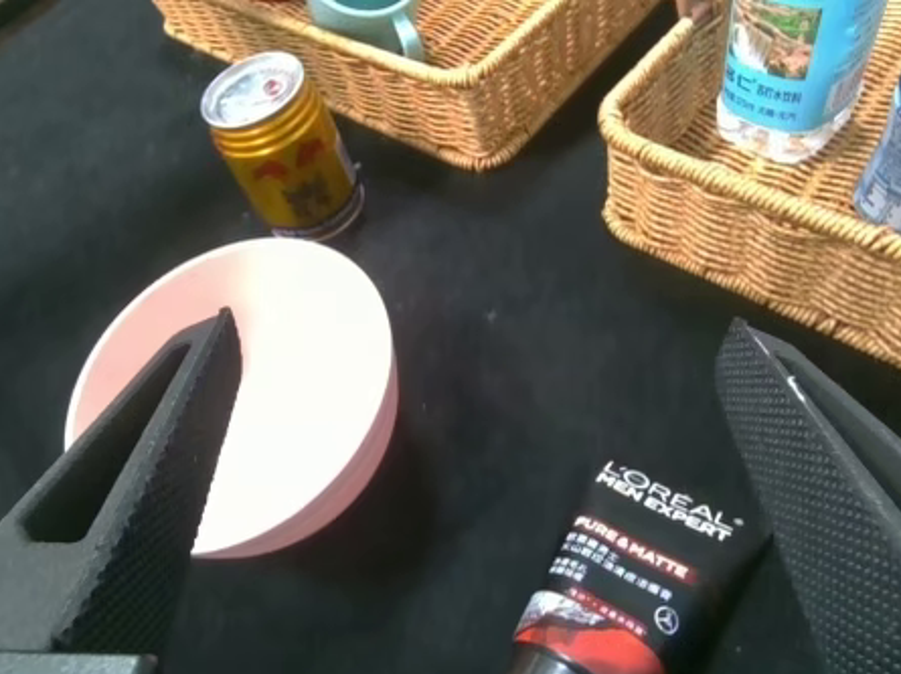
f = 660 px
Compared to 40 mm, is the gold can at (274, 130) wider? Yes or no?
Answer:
yes
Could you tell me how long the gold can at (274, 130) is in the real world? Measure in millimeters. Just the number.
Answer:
107
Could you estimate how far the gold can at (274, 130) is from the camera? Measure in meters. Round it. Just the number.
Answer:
0.34
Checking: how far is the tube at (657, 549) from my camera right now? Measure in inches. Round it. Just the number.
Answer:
10
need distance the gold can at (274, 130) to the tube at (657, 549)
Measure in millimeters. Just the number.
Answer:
272
